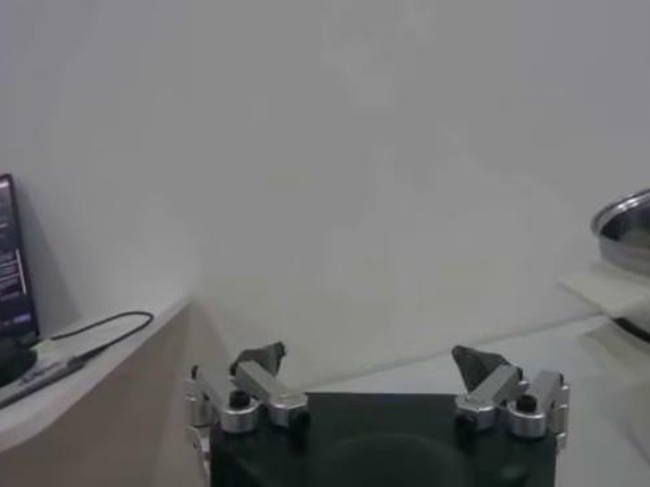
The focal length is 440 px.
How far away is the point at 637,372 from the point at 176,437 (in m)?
0.690

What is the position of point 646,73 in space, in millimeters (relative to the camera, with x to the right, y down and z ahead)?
(442, -234, 572)

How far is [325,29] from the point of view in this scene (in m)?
0.610

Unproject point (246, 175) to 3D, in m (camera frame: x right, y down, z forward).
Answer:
(-0.114, -0.100, 0.654)

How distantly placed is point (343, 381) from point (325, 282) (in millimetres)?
158

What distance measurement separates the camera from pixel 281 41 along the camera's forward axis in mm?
620

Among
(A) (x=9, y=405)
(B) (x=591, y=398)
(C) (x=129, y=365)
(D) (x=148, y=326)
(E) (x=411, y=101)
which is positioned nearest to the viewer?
(A) (x=9, y=405)

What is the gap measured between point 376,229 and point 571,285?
1.067 feet

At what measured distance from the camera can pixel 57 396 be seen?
41.1 centimetres

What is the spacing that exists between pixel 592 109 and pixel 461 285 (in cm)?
30.6

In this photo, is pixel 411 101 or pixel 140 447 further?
pixel 140 447

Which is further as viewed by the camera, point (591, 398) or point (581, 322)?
point (581, 322)

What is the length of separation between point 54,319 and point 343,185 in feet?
1.701

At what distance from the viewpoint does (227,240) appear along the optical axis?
0.673 metres

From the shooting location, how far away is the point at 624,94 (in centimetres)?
57.9

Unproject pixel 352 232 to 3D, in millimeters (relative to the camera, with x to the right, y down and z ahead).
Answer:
(42, -16, 646)

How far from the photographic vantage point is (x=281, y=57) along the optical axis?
0.623 m

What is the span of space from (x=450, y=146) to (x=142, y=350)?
0.579 m

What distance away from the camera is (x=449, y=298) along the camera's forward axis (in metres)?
0.644

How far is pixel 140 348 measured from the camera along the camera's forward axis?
724mm

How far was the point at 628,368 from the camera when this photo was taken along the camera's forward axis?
0.313 meters

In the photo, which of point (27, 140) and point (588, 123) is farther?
point (27, 140)

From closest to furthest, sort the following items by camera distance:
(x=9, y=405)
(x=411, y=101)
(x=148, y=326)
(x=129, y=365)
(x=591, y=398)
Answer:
(x=9, y=405)
(x=591, y=398)
(x=148, y=326)
(x=411, y=101)
(x=129, y=365)
